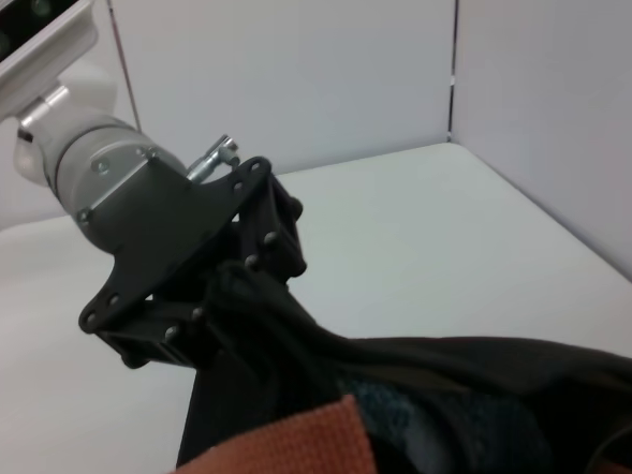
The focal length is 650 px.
Tell me the distance between the camera and pixel <547, 310>.
Answer: 57.5 cm
Tell me the distance between the camera and pixel <8, 289>.
Answer: 64.9 cm
Tell me the distance between the camera and pixel <149, 109>.
Answer: 75.2 cm
Tell me the distance between the camera and pixel <56, 69>.
Answer: 29.3 cm
Tell me the distance between the camera and pixel <332, 167>.
Answer: 83.2 cm
Tell me the distance between the camera and pixel <402, 36>.
Answer: 78.8 cm
